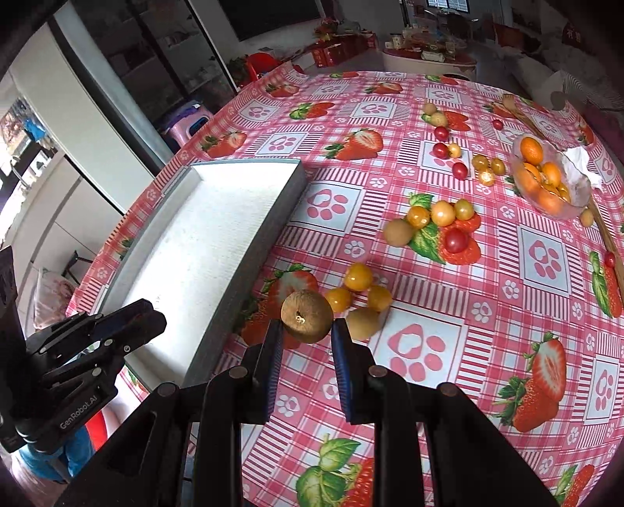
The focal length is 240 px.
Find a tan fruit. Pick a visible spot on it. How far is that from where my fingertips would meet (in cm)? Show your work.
Where the fingertips would meet: at (307, 332), depth ≈ 12.9 cm
Tan fruit: at (306, 312), depth ≈ 11.1 cm
Forward = object depth - fingertip depth = 11.1 - 12.9 = -1.8 cm
Right of the fingertips ≈ -0.1 cm
Down from the fingertips ≈ -1.5 cm
Total distance = sqrt(forward^2 + right^2 + down^2) = sqrt((-1.8)^2 + (-0.1)^2 + (-1.5)^2) = 2.3 cm
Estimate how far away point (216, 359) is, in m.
0.199
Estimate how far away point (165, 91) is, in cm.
114.0
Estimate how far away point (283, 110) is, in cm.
43.3
